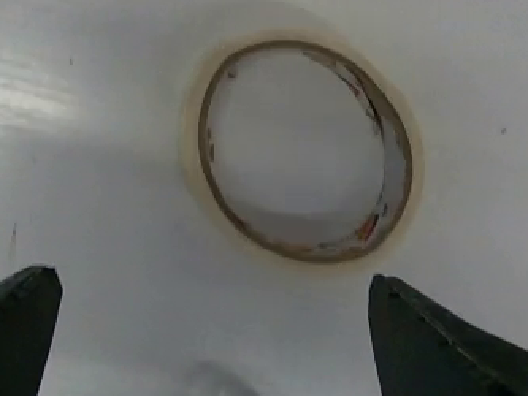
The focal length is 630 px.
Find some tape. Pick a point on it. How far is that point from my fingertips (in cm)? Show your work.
Where the fingertips would meet: pixel (209, 286), depth ≈ 14.9 cm
Tape: pixel (240, 35), depth ≈ 22.8 cm
Ahead = object depth - fingertip depth = 22.8 - 14.9 = 7.9 cm
Right of the fingertips ≈ 0.8 cm
Down from the fingertips ≈ -8.3 cm
Distance = √(ahead² + right² + down²) = √(7.9² + 0.8² + (-8.3)²) = 11.5 cm
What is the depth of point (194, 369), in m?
0.25
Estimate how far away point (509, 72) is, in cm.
25.2
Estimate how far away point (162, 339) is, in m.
0.24
